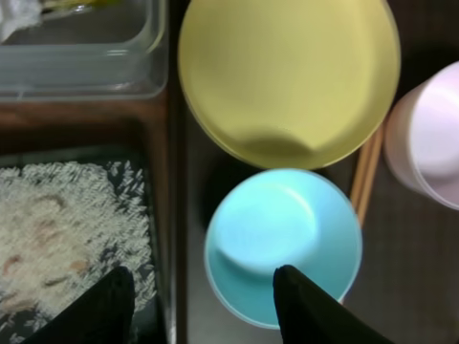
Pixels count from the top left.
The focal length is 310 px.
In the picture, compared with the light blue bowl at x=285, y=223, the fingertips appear lower.
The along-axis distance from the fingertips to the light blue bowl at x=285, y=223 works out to 15.6 cm.
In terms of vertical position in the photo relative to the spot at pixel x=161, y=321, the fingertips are further up.
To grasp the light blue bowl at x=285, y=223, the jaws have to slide right.
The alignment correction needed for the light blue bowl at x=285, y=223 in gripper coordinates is 7.5 cm to the right and 8.9 cm down.
